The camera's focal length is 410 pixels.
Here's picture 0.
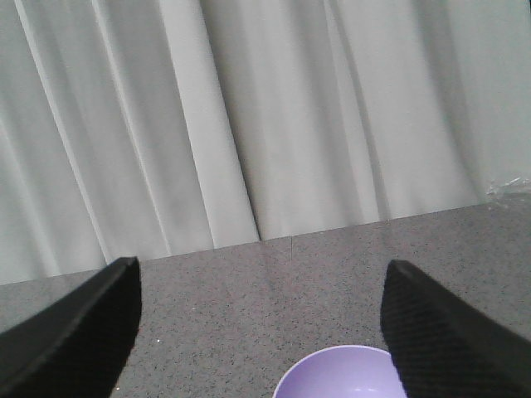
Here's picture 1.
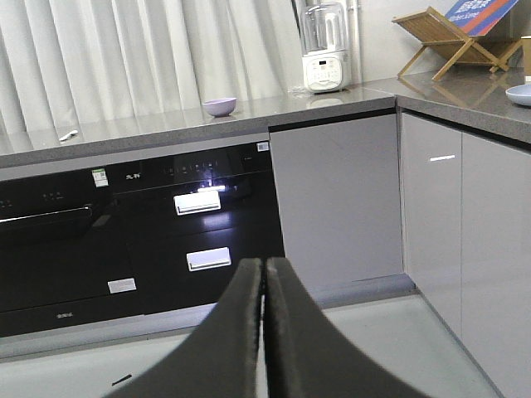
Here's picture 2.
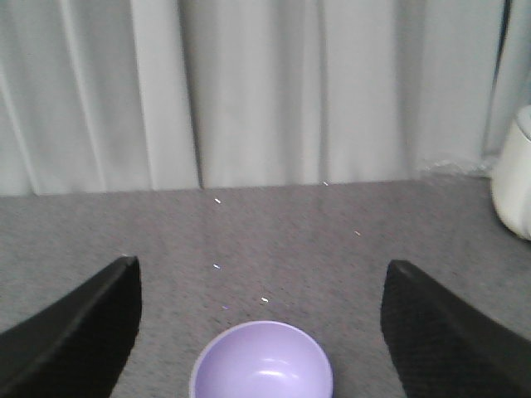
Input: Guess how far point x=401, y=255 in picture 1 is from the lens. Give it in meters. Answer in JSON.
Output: {"value_m": 1.642}
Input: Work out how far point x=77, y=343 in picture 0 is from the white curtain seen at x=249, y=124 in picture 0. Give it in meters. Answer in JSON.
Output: {"value_m": 0.711}
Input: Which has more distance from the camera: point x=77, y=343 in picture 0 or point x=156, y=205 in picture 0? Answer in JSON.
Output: {"value": "point x=156, y=205 in picture 0"}
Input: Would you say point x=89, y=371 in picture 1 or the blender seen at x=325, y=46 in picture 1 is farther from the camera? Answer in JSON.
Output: {"value": "blender seen at x=325, y=46 in picture 1"}
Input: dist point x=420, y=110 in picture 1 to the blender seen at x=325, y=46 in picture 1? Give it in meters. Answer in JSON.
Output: {"value_m": 0.715}
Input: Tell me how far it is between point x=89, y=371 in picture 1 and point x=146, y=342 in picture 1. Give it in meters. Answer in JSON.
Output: {"value_m": 0.219}
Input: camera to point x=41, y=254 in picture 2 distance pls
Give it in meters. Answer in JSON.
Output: {"value_m": 0.655}
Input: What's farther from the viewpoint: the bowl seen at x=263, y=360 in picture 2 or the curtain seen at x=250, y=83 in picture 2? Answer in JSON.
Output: {"value": "curtain"}
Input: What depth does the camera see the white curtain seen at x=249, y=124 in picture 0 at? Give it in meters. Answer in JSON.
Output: {"value_m": 0.776}
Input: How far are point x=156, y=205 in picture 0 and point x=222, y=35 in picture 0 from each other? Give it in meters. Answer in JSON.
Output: {"value_m": 0.342}
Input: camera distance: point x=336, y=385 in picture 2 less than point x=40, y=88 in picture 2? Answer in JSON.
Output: {"value": true}
